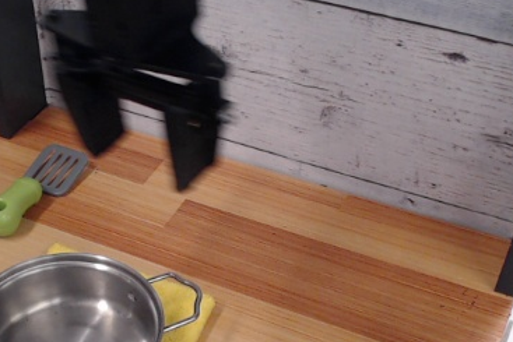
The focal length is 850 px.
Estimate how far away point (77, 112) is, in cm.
40.9
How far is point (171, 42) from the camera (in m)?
0.371
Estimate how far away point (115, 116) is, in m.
0.430
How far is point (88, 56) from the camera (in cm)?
40.2
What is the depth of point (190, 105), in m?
0.362
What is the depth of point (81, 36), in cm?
38.2
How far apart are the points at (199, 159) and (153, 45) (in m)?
0.060
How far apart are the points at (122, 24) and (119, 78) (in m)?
0.038
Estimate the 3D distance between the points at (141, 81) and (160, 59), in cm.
2.4
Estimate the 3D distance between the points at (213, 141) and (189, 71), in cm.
5.1
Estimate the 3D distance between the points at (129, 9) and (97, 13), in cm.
1.9
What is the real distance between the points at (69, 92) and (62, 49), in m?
0.020
